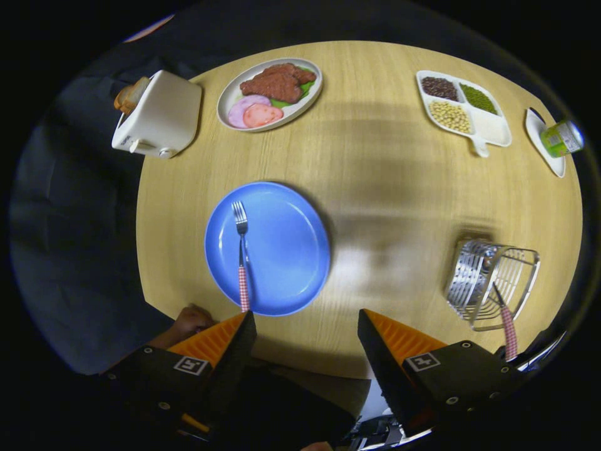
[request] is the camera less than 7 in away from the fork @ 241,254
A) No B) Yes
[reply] A
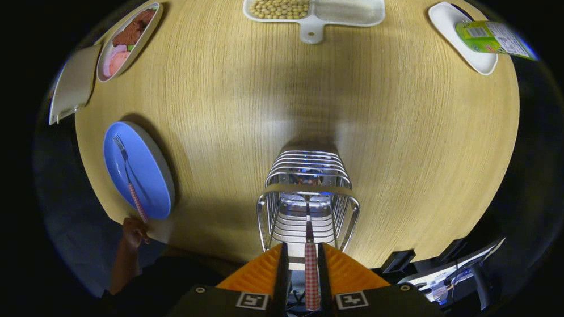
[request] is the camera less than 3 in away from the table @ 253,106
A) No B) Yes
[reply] A
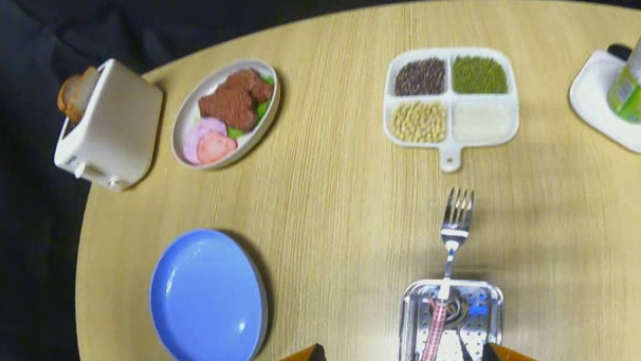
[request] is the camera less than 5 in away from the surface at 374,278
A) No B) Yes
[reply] A
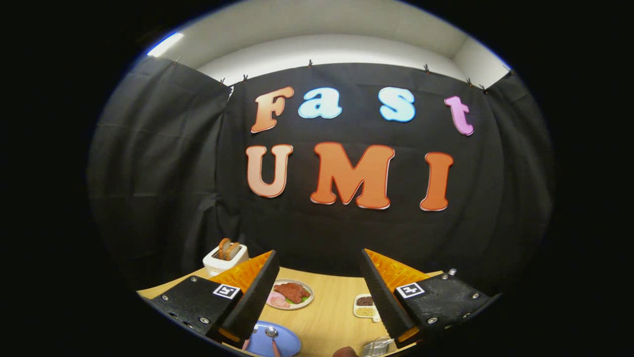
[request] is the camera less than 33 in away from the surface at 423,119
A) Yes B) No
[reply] A
